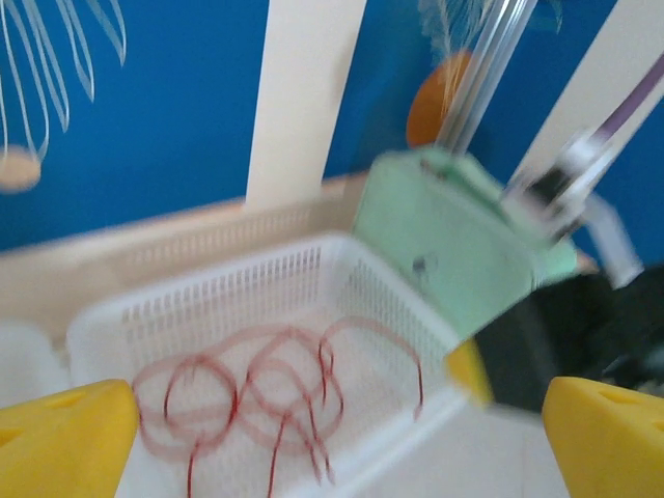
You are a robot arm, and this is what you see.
Operator: camera distance: pixel (243, 303) less than pixel (277, 21)? (Y/N)
Robot: N
Operator: Find the depth of pixel (193, 451). No need to be exact. Say it as you would aloud.
Robot: Sixteen inches
Operator: Depth check: which is nearer the camera, pixel (125, 232) or pixel (298, 153)?
Robot: Pixel (125, 232)
Operator: how far away is pixel (451, 371) from pixel (243, 303)
No need to be exact. Say it as you would aloud.
Robot: Thirteen inches
Operator: What's the camera's distance to pixel (648, 236)? No need to be exact. Say it as you would aloud.
Robot: Twenty-two inches
